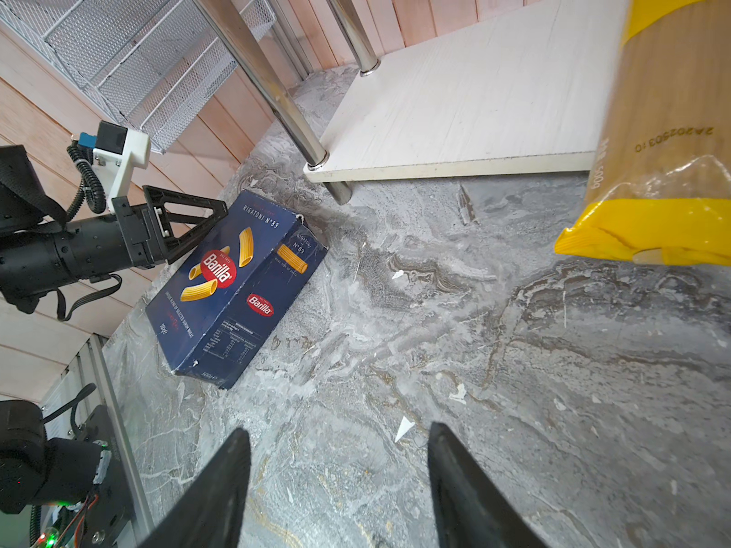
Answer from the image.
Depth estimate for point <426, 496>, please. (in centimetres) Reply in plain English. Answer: The photo places point <426, 496> at a depth of 22 centimeters.
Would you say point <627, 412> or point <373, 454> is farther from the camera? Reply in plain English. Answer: Of point <627, 412> and point <373, 454>, the one with the larger depth is point <373, 454>.
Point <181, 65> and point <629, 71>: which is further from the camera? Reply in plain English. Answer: Between point <181, 65> and point <629, 71>, the more distant from the lens is point <181, 65>.
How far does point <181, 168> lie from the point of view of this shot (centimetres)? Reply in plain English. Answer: Point <181, 168> appears at a camera distance of 61 centimeters.
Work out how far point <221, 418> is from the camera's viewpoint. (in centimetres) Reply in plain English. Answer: The depth of point <221, 418> is 32 centimeters.
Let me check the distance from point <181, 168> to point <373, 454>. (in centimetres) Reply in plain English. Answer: A string stretched from point <181, 168> to point <373, 454> would measure 64 centimeters.
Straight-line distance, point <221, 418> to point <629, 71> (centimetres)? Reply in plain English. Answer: Going straight from point <221, 418> to point <629, 71> covers 43 centimeters.
